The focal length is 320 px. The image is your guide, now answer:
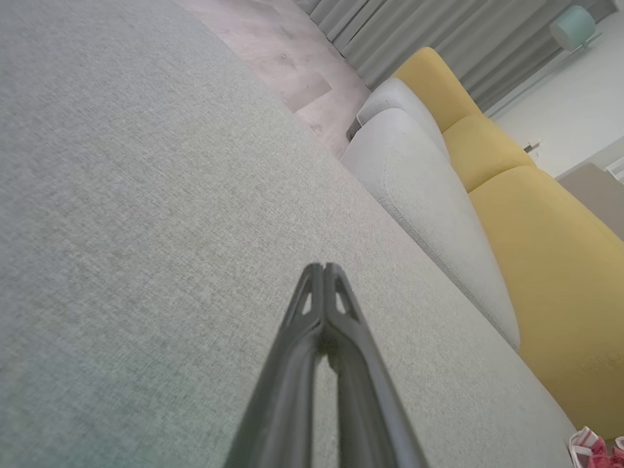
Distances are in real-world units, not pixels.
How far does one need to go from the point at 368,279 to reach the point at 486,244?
33.12 inches

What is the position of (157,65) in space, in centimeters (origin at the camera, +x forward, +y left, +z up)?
(23.9, 11.4, 12.5)

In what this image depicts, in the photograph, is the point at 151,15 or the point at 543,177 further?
the point at 543,177

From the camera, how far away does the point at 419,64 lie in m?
2.506

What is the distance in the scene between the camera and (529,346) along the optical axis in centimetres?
75.8

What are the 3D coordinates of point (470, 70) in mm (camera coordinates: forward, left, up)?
(3097, -1552, 1606)

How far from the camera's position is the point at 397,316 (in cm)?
25.8

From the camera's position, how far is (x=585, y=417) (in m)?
0.699

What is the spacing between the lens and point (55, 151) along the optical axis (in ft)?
0.474

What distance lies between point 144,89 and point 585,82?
2.973 meters

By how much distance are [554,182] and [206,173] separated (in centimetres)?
152.3

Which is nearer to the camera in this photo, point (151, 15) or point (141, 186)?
point (141, 186)

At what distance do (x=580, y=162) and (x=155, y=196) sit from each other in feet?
6.876

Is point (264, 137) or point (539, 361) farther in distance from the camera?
point (539, 361)

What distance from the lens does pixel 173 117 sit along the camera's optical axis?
8.40 inches

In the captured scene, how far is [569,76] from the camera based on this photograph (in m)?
2.399

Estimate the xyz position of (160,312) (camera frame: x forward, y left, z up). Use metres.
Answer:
(0.136, 0.065, -0.034)

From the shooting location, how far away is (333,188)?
0.322 metres

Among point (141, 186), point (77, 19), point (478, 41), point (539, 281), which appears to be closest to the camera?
point (141, 186)

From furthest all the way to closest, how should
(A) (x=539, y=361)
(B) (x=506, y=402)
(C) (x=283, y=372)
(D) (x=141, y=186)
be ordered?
(A) (x=539, y=361), (B) (x=506, y=402), (D) (x=141, y=186), (C) (x=283, y=372)

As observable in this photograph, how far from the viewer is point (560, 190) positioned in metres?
1.205

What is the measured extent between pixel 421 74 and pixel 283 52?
48.47 inches

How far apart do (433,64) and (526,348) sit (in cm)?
238.3
